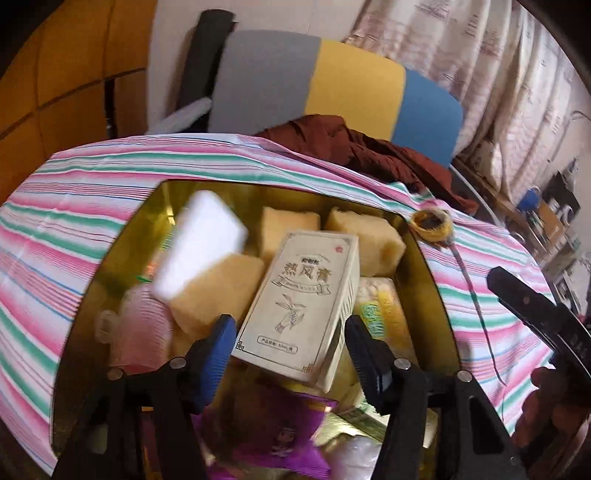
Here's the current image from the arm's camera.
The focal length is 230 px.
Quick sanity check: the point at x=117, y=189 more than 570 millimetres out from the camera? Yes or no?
No

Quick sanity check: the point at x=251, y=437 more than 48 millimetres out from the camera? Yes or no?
Yes

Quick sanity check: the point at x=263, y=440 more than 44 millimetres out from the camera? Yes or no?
Yes

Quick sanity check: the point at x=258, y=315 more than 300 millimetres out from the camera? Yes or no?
No

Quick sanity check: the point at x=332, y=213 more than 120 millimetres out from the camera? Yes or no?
Yes

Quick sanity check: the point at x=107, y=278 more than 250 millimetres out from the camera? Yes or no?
No

